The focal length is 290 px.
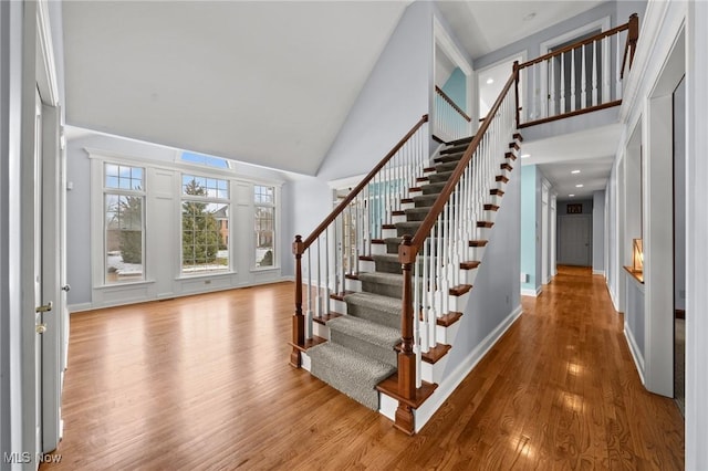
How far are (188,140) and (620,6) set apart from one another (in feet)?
21.8

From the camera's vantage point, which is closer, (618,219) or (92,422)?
(92,422)

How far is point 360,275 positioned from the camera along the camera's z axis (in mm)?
3078

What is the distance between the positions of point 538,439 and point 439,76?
6.61m

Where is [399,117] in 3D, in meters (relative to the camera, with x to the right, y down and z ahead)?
(0.74, -1.90, 4.72)

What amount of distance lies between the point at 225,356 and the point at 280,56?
397cm

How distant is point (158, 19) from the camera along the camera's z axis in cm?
319

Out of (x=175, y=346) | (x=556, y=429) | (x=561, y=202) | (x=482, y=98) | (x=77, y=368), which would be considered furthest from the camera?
(x=561, y=202)

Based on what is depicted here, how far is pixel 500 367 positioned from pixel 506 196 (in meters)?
1.87

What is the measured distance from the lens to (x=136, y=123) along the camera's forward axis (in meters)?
3.93

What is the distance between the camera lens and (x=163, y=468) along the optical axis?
1.54 metres

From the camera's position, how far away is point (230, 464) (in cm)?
156

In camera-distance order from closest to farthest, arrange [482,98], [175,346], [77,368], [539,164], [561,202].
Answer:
[77,368], [175,346], [539,164], [482,98], [561,202]

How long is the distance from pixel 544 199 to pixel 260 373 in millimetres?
6769

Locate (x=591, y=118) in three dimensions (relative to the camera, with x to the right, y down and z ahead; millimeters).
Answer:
(2955, -1453, 3635)

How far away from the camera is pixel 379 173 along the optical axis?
3754 millimetres

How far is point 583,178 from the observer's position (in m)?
6.47

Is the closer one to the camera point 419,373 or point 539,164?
point 419,373

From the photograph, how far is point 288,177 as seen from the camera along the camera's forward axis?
719 centimetres

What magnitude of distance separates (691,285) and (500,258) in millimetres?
2285

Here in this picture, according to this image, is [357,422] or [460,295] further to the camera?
[460,295]

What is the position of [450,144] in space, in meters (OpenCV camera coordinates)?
(1.54, -1.45, 4.64)

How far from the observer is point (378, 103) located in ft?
16.5
